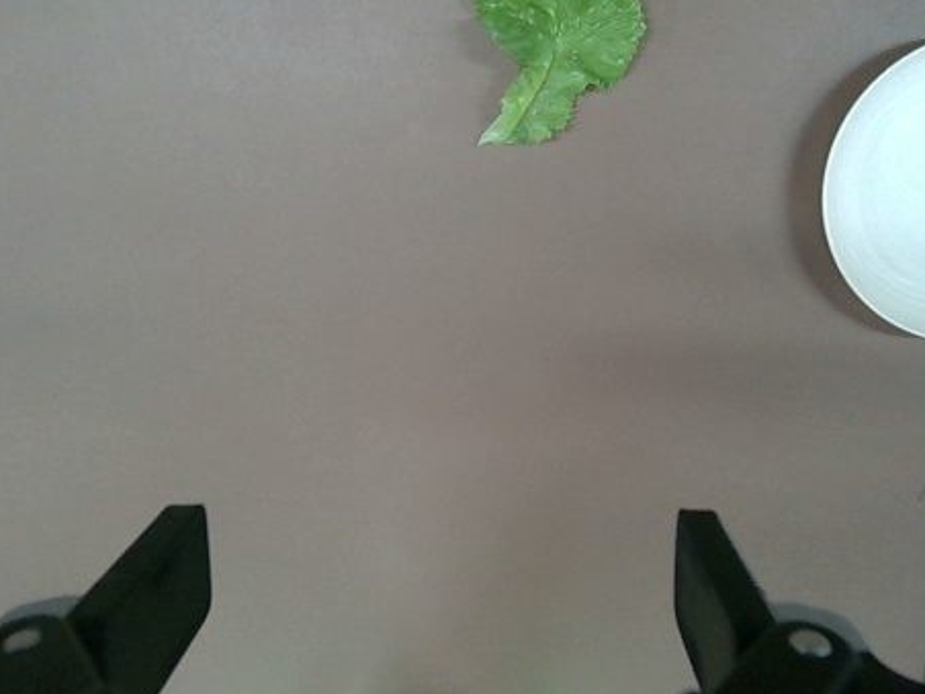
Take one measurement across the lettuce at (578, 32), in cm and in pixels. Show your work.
Actual span: about 10.9 cm
Opposite edges: (494, 37), (645, 29)
Span in pixels = sqrt((645 - 494)^2 + (37 - 29)^2) = 151 px
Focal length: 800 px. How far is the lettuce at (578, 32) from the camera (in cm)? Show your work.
Distance = focal length * actual span / span in pixels = 800 * 10.9 / 151 = 57.7 cm
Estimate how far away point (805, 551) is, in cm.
64.3
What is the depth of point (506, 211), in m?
0.608
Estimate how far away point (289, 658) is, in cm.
67.8
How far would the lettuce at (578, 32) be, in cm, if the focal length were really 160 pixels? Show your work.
Distance = focal length * actual span / span in pixels = 160 * 10.9 / 151 = 11.5 cm
